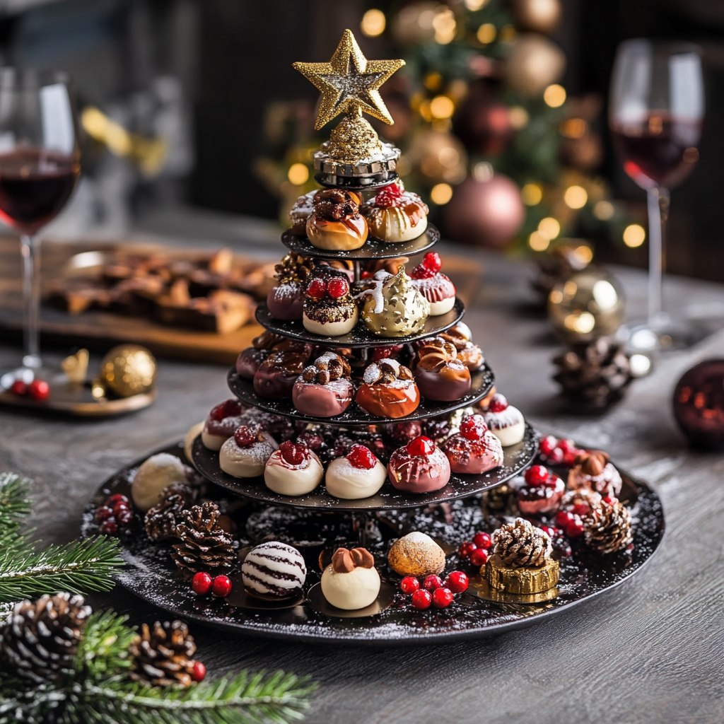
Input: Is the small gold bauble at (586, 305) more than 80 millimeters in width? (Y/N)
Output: N
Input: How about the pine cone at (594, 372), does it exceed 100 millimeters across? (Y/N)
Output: N
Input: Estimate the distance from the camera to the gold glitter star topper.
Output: ~923 millimeters
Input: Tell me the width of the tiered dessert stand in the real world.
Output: ~318 millimeters
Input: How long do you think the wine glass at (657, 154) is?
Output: ~228 millimeters
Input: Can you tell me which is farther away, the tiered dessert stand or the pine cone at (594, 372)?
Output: the pine cone
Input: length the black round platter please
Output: ~309 millimeters
